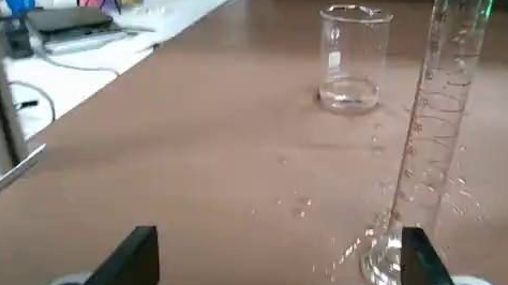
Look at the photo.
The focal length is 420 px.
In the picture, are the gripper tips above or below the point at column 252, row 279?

above

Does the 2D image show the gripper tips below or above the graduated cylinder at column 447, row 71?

below

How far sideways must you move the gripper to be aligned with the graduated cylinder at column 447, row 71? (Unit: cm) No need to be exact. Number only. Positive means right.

+8

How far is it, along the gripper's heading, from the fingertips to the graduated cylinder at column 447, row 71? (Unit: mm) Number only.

69

